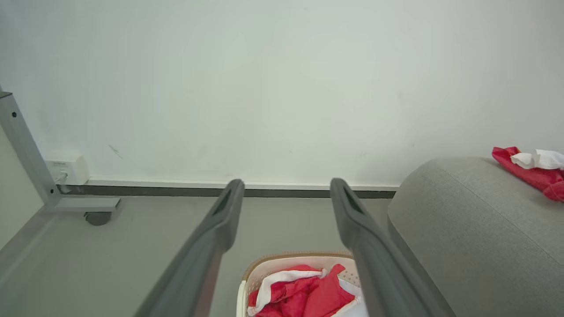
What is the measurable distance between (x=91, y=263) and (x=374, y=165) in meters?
0.948

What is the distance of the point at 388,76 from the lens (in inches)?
26.00

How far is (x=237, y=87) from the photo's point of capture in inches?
24.45

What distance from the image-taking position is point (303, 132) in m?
0.725

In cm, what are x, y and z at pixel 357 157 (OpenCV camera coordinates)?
(28.4, -3.9, 81.0)

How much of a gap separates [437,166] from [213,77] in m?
0.652

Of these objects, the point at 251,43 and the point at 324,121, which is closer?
the point at 251,43

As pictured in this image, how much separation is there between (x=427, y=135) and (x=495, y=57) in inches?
12.32

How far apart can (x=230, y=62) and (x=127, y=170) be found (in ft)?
1.630

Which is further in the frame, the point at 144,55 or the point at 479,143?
the point at 479,143

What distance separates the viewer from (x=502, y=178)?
47.1 cm

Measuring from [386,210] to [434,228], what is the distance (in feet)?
1.191

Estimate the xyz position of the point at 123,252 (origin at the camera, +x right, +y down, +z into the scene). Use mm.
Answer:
(-438, 234, 578)

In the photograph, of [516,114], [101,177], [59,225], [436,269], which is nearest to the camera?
[436,269]

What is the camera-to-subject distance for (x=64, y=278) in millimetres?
494

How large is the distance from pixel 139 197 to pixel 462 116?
1209 mm

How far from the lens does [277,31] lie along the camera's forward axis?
22.03 inches

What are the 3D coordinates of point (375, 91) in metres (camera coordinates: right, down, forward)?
(0.297, -0.242, 0.681)

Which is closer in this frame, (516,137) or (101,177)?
(101,177)

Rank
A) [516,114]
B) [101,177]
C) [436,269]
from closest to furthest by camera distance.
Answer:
[436,269] < [101,177] < [516,114]

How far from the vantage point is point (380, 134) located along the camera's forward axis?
77.1 cm

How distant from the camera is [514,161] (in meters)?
0.491

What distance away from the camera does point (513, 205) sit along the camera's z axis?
1.343 ft
